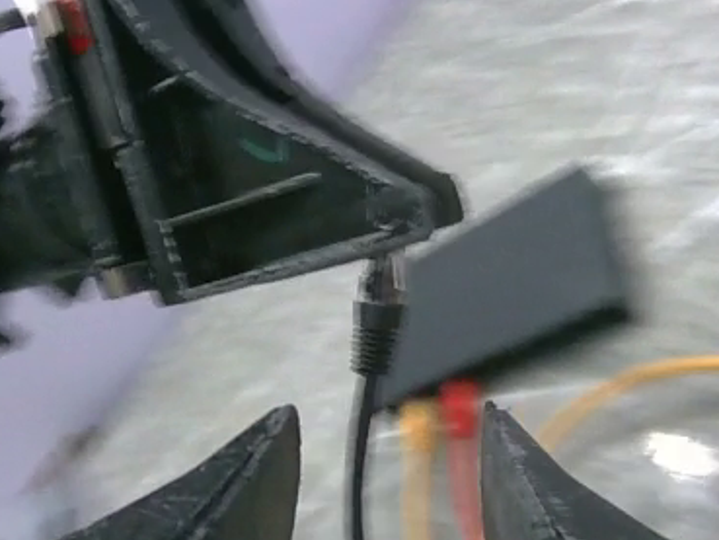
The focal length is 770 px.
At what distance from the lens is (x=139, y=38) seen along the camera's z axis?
226 mm

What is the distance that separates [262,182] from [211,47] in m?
0.057

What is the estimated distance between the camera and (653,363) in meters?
0.348

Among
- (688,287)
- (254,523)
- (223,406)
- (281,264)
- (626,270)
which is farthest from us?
(223,406)

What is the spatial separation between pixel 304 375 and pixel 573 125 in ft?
0.809

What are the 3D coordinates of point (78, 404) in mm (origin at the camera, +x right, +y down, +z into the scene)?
(-280, 135, 777)

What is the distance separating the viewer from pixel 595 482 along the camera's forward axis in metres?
0.336

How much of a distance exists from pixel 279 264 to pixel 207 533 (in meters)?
0.143

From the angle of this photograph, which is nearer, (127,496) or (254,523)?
(254,523)

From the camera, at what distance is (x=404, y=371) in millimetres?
430

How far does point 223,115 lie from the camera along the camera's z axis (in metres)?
0.228

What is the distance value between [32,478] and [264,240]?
65.9cm

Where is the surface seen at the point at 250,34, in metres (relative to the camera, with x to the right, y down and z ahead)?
(-0.035, -0.077, 0.260)

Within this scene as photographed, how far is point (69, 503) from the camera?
68.3cm

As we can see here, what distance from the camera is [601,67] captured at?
495 mm

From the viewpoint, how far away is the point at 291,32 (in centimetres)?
77.6

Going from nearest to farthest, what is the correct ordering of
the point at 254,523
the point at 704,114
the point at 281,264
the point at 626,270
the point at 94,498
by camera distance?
the point at 254,523, the point at 281,264, the point at 626,270, the point at 704,114, the point at 94,498

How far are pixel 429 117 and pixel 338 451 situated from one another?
0.917 ft

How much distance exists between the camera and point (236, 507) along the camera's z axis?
98 mm

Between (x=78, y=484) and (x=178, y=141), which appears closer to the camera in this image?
(x=178, y=141)

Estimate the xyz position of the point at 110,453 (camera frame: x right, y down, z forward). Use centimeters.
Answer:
(-22.4, 16.5, 69.4)

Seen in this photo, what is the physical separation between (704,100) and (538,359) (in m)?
0.170

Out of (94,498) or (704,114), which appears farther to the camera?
(94,498)
